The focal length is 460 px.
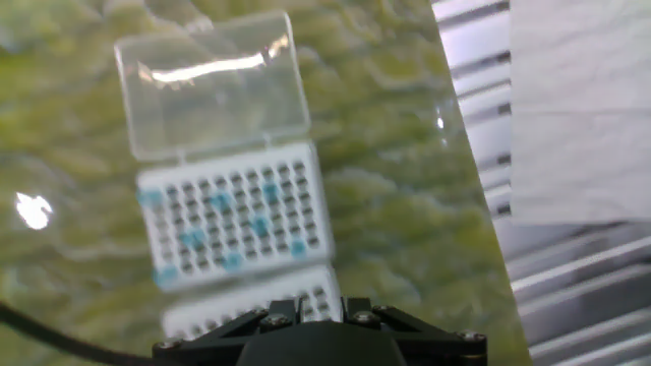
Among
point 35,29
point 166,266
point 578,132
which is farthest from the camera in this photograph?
point 578,132

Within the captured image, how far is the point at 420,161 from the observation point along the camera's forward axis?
34.7 cm

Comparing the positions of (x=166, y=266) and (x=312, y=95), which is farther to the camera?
(x=312, y=95)

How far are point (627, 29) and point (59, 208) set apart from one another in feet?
1.463

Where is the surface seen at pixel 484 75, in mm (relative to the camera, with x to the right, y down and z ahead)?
(118, -78, 350)

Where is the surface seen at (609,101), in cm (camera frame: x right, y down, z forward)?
(21.9, -6.0, 35.9)

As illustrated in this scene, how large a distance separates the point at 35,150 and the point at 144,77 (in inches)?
3.63

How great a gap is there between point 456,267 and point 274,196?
0.520 feet

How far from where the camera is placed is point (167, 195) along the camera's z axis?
0.280 meters

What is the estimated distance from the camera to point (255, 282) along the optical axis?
293 millimetres

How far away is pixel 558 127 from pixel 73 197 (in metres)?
0.364

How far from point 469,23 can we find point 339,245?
19.4 cm

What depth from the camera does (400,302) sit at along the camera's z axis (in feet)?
1.147

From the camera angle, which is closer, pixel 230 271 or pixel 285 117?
pixel 230 271

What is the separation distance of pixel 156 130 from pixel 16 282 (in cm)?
14.5

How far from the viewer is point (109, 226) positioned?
0.330m

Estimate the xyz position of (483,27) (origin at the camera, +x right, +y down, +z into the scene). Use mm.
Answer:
(117, -114, 349)

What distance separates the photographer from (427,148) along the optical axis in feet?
1.140

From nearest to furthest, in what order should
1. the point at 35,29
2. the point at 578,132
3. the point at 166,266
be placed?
the point at 166,266, the point at 35,29, the point at 578,132

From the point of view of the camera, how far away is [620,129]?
0.360 meters

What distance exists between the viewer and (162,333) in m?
0.336

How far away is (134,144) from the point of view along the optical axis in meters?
0.330

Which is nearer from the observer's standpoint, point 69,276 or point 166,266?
point 166,266
